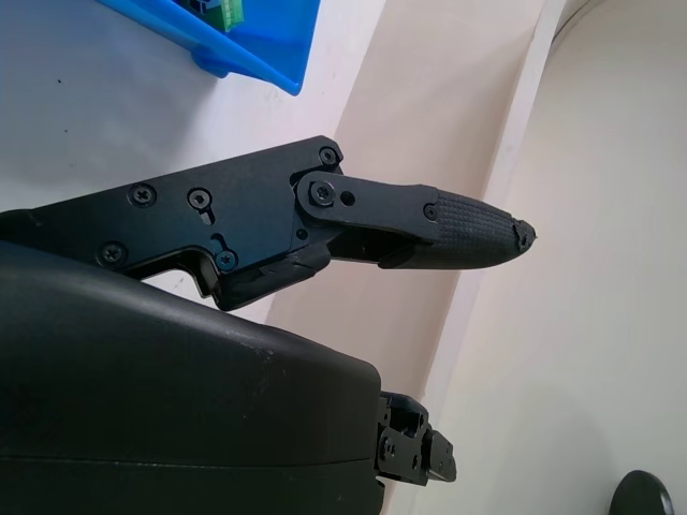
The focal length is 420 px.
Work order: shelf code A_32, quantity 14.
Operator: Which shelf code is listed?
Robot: The shelf code listed is A_32.
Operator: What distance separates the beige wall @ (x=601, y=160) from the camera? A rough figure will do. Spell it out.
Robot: sixty-five centimetres
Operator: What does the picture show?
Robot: Black robotic gripper parts with a textured fingertip are seen near pale surfaces, with part of a blue plastic bin at the top.
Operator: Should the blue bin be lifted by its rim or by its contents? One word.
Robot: Rim
